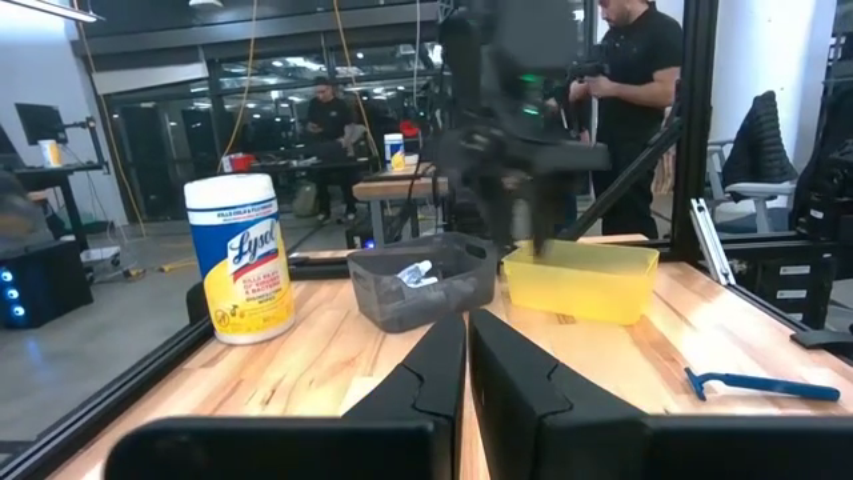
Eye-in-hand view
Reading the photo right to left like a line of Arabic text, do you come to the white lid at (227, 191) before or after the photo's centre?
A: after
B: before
A: after
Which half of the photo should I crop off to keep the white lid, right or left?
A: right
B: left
A: right
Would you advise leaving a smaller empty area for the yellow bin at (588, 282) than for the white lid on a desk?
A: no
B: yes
A: no
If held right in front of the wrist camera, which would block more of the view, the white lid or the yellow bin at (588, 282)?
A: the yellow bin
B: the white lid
A: the yellow bin
